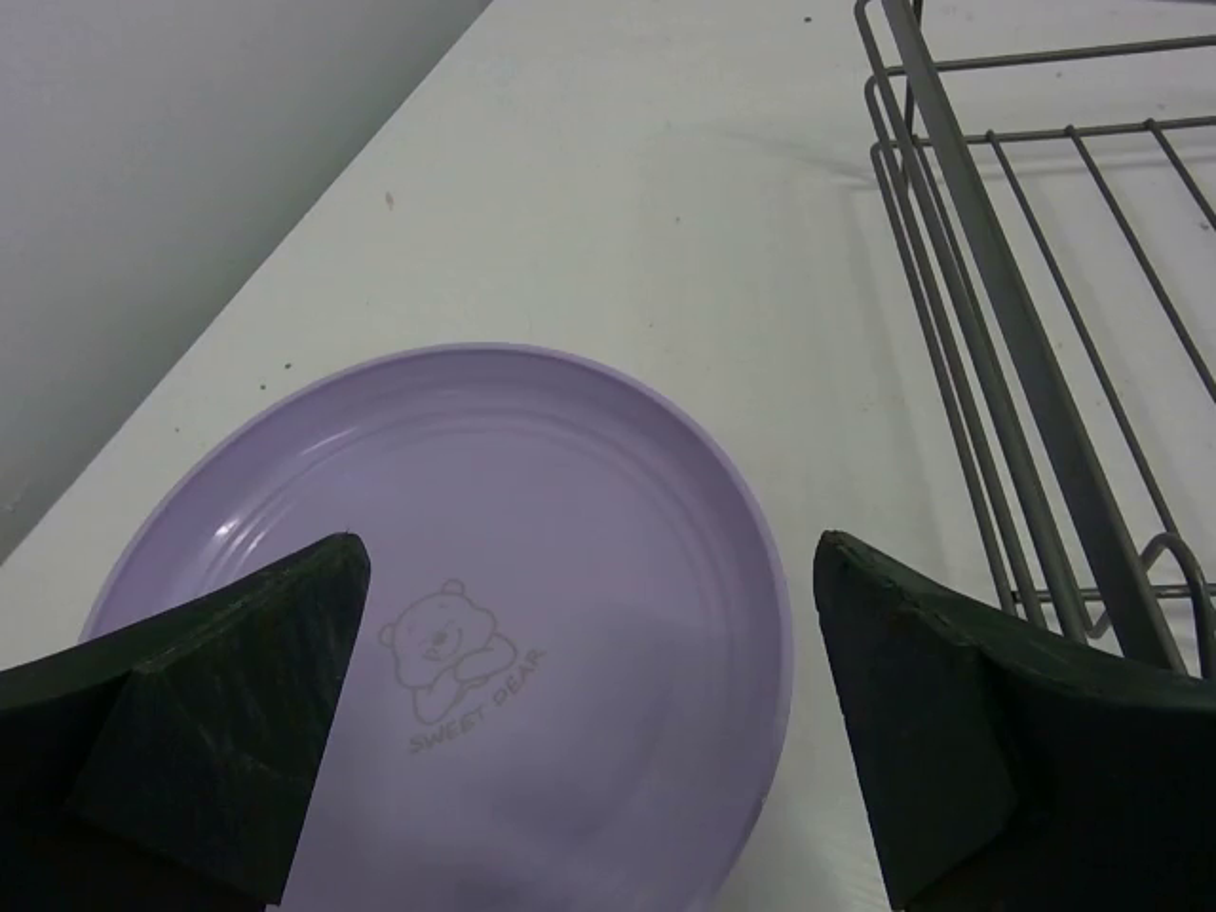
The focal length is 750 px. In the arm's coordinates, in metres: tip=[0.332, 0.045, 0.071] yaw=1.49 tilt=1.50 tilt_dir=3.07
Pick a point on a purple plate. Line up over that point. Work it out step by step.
Purple plate: pixel (475, 627)
Going straight down, the gripper lands at: (620, 677)
Offset right in the image ≈ -0.044 m
Offset up in the image ≈ 0.016 m
Image right, in the arm's axes = (cos(yaw), sin(yaw)) = (cos(1.49), sin(1.49)) = (0.081, 0.997)
Image up, in the arm's axes = (-sin(yaw), cos(yaw)) = (-0.997, 0.081)
Move = offset right × image right + offset up × image up = -0.044 × (0.081, 0.997) + 0.016 × (-0.997, 0.081) = (-0.020, -0.043) m
Target = tip + move = (0.332, 0.045) + (-0.020, -0.043) = (0.312, 0.002) m
Length of the move = √((-0.020)² + (-0.043)²) = 0.047 m
Lined up already (within 0.02 m)? 0.047 ≥ 0.02, so no
